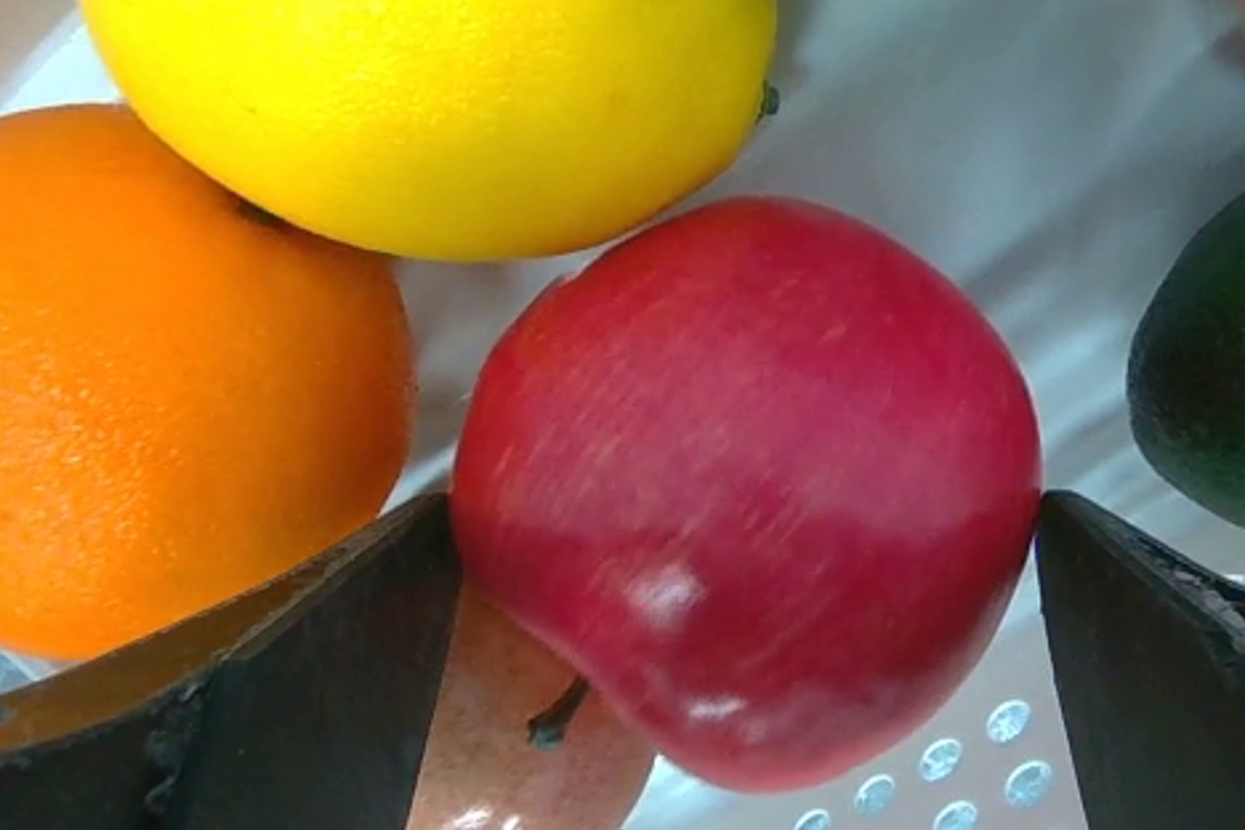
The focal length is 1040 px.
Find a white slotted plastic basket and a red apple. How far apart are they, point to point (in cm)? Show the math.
White slotted plastic basket: pixel (1041, 118), depth ≈ 17.0 cm
Red apple: pixel (751, 474), depth ≈ 11.5 cm
Offset across the image ≈ 7.1 cm
Depth offset = 17.0 - 11.5 = 5.5 cm
Distance = √(offset across the image² + depth offset²) = √(7.1² + 5.5²) = 9.0 cm
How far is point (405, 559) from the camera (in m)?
0.126
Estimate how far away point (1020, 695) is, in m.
0.186
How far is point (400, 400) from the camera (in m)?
0.156
